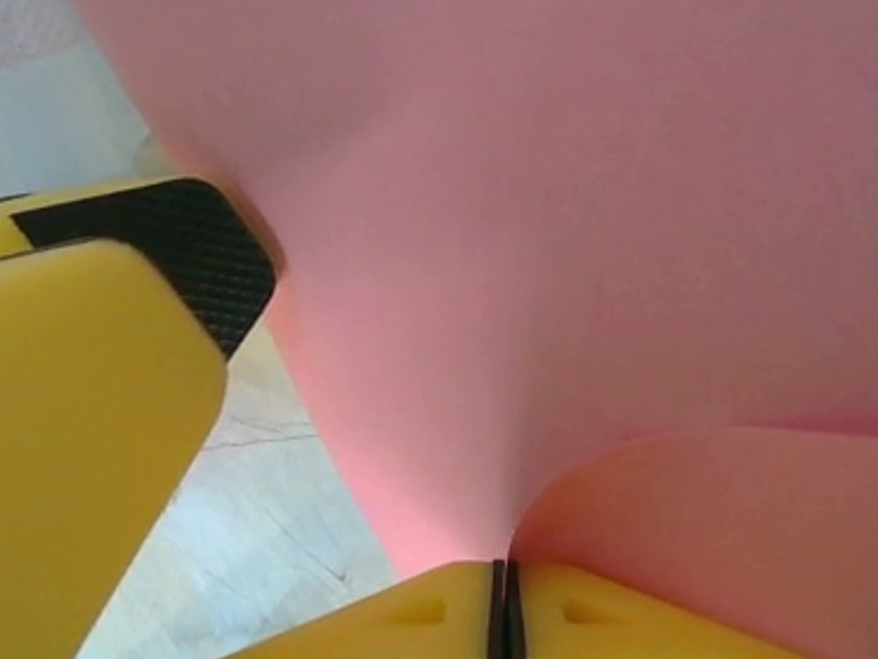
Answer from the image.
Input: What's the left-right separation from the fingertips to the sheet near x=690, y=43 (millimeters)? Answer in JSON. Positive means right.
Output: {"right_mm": 11}
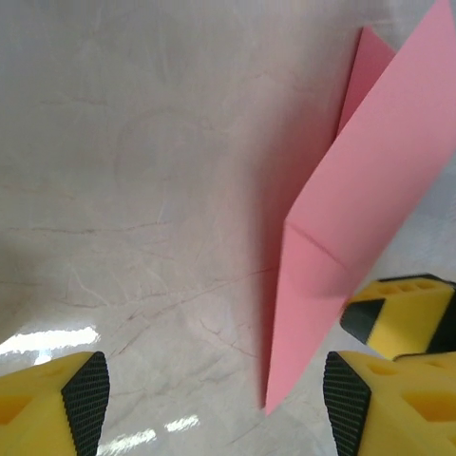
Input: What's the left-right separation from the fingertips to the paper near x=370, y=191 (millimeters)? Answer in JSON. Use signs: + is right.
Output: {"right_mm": 87}
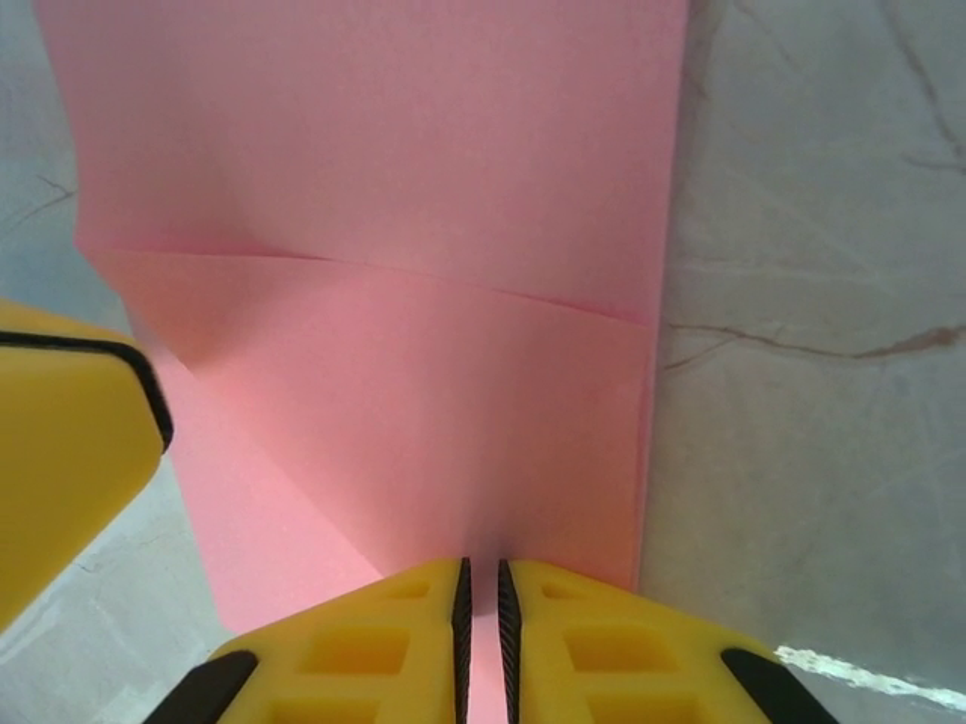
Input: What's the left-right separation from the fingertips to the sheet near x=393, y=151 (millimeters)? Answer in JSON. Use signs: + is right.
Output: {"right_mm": -12}
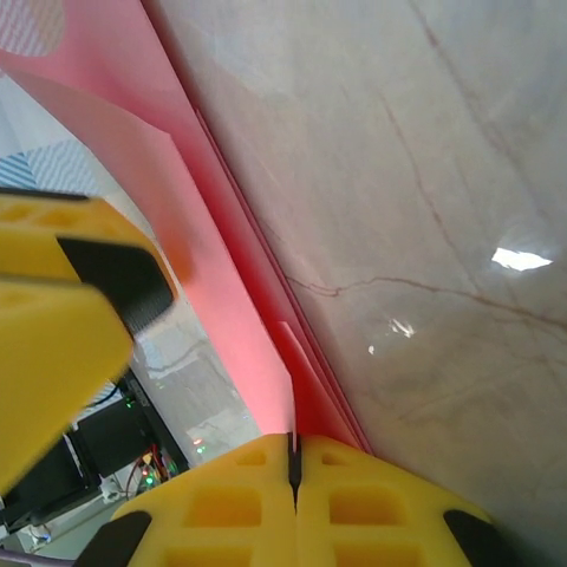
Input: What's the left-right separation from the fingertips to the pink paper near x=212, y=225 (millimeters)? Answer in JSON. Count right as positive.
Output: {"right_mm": -17}
